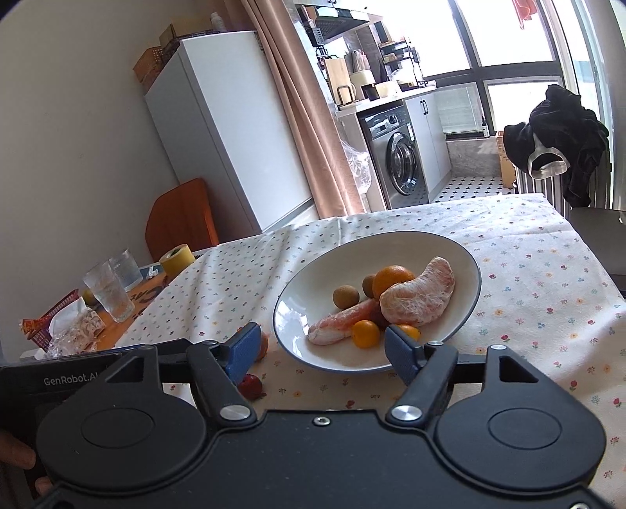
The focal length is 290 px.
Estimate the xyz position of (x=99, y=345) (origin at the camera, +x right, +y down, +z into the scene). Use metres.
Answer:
(-0.449, 0.175, 0.442)

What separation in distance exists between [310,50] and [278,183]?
70.7 cm

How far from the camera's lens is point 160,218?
1.232 m

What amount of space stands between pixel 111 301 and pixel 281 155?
0.894 metres

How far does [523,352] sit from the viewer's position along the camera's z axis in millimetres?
182

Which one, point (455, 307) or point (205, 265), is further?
point (205, 265)

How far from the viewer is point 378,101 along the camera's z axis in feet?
5.155

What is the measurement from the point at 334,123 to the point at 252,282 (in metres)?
1.071

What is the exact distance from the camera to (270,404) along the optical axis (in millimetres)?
233

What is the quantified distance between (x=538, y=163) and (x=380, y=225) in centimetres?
83.0

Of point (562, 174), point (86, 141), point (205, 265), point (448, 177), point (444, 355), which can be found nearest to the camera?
point (444, 355)

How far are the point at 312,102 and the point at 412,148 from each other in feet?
3.320

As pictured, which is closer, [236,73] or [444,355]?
[444,355]

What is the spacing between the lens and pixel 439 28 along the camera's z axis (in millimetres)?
1843

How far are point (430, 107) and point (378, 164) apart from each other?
3.516ft

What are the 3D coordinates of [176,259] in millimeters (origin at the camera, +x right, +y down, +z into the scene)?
(-320, 1, 589)

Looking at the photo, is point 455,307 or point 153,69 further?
point 153,69

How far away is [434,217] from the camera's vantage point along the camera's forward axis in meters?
0.431

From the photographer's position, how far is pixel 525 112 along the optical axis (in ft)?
6.009

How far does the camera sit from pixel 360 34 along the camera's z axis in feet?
7.195

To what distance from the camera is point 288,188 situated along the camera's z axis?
3.961 ft

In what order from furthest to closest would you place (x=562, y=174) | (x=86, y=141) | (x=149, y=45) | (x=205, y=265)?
(x=149, y=45) > (x=86, y=141) > (x=562, y=174) > (x=205, y=265)

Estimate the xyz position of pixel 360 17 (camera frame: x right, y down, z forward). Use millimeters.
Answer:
(292, -1819, 1624)
